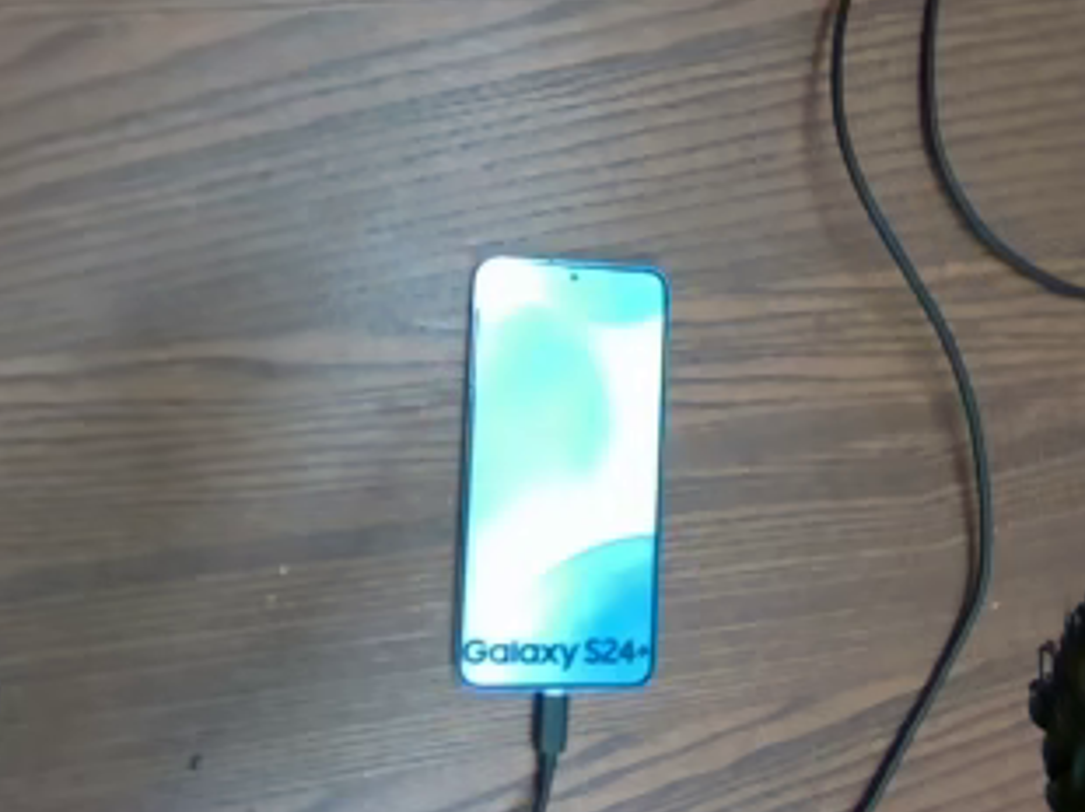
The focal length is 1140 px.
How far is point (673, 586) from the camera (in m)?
0.441
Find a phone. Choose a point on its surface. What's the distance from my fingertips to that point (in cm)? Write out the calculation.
Where the fingertips would meet: pixel (524, 656), depth ≈ 9.5 cm
Phone: pixel (568, 316), depth ≈ 43.2 cm
Forward = object depth - fingertip depth = 43.2 - 9.5 = 33.7 cm
Right of the fingertips ≈ 1.4 cm
Down from the fingertips ≈ -1.0 cm
Total distance = √(forward² + right² + down²) = √(33.7² + 1.4² + (-1.0)²) = 33.7 cm
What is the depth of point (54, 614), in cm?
39.4
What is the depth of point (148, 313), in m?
0.408
